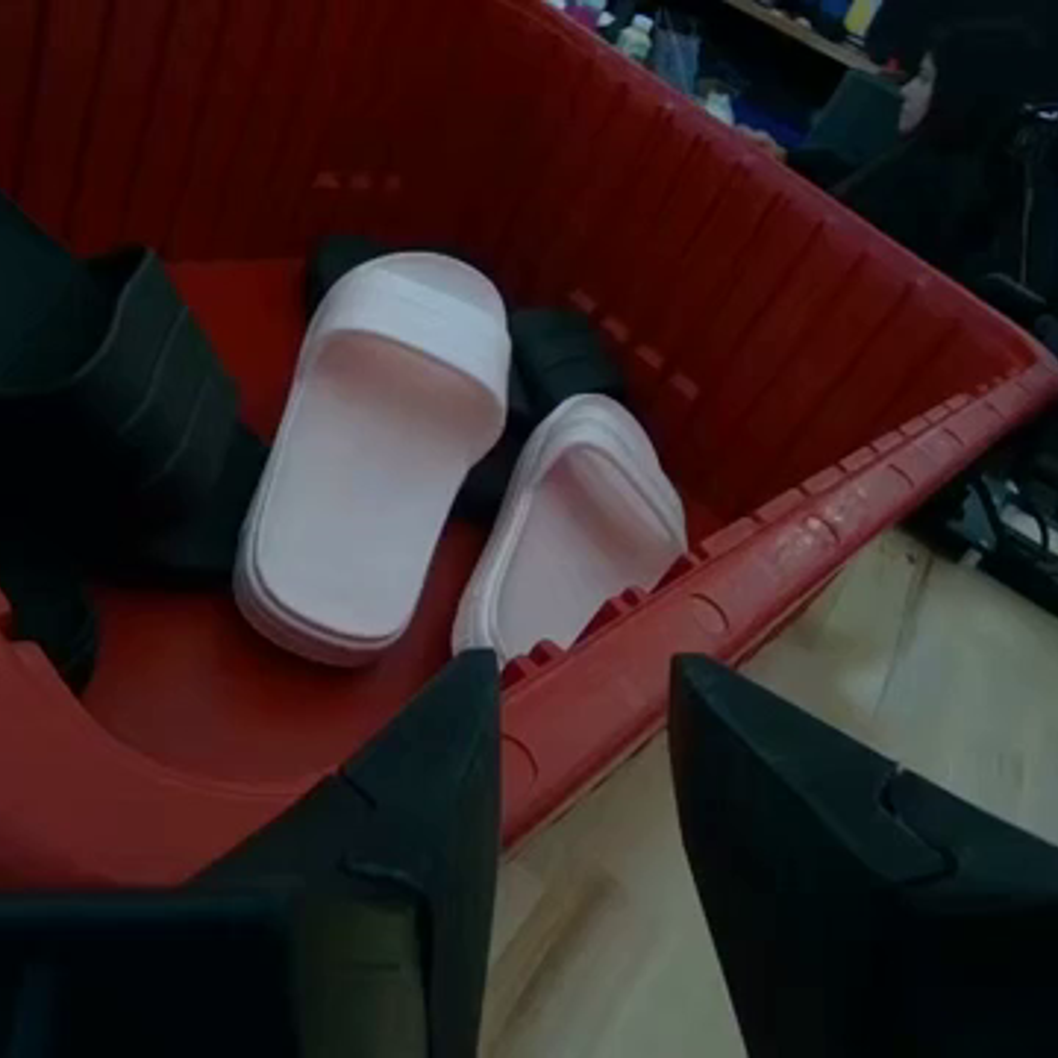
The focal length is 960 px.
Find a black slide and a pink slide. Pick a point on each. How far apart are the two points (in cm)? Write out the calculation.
Black slide: pixel (33, 362), depth ≈ 34.2 cm
Pink slide: pixel (392, 424), depth ≈ 43.9 cm
Offset across the image ≈ 11.9 cm
Depth offset = 43.9 − 34.2 = 9.7 cm
Straight-line distance = √(offset across the image² + depth offset²) = √(11.9² + 9.7²) = 15.4 cm
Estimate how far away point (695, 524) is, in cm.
60.9
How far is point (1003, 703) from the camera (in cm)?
61.3
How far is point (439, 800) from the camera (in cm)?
6.9
